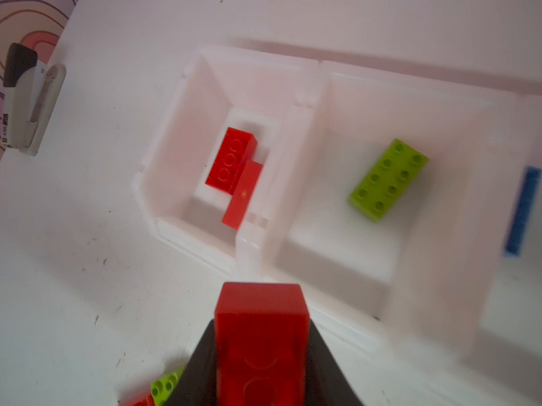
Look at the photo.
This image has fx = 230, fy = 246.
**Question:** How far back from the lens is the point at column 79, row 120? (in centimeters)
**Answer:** approximately 33.9 centimeters

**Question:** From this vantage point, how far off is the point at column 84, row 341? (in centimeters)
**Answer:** approximately 26.2 centimeters

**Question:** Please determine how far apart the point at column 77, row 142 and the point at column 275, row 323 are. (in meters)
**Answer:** approximately 0.414 meters

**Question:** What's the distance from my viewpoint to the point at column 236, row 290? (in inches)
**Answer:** approximately 3.3 inches

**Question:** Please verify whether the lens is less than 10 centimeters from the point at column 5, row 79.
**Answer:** no

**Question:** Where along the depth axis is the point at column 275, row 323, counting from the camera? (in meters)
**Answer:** approximately 0.074 meters

